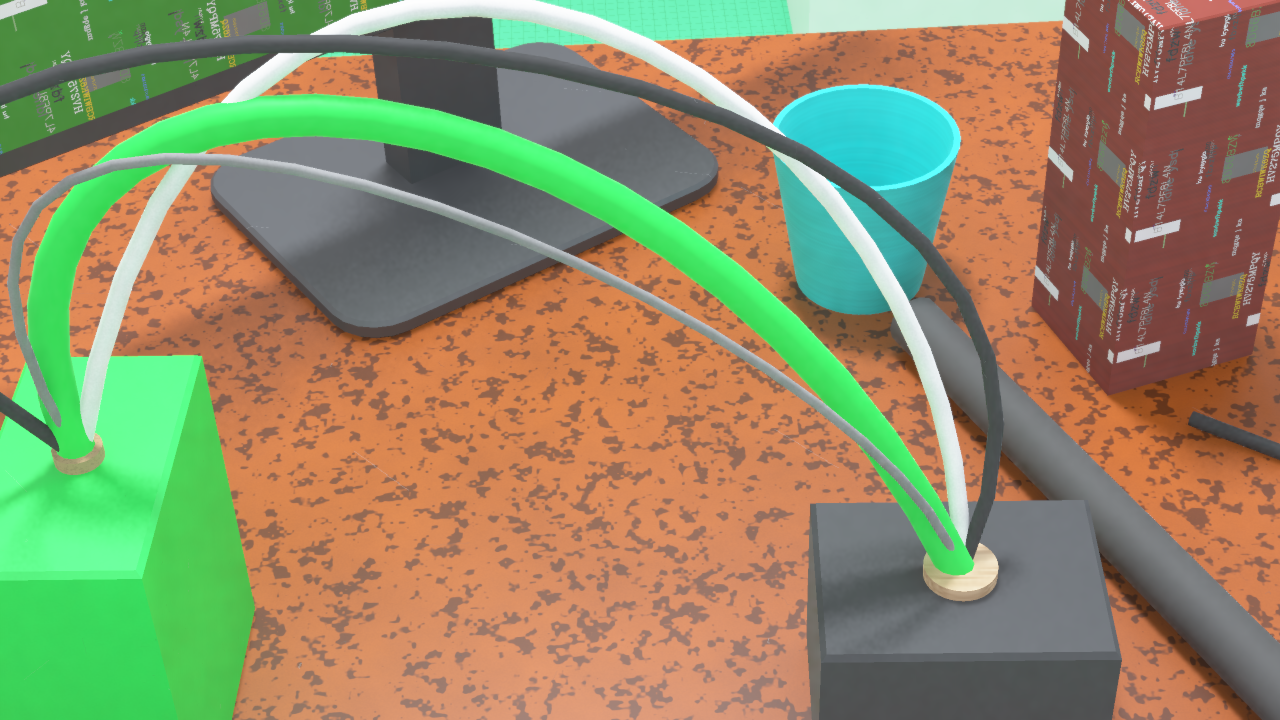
From the lens, the spot at pixel (1113, 572) is about 85.8cm away.
The monitor @ (336, 228) sits 103.9cm from the camera.
The actual distance between the spot at pixel (431, 527) and the cup @ (876, 155) is close to 28.6cm.
